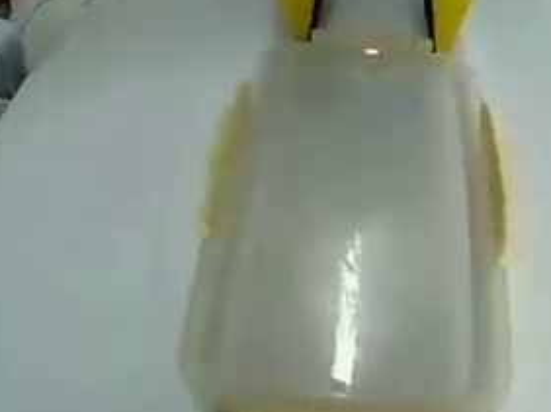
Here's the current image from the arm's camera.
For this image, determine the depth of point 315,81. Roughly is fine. I'd estimate 19 centimeters.
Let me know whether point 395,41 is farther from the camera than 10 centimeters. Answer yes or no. yes
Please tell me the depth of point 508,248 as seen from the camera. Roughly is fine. Depth: 14 centimeters.
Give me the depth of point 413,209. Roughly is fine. About 15 centimeters from the camera.
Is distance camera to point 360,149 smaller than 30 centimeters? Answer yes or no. yes
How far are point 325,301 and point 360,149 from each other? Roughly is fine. It comes to 7 centimeters.
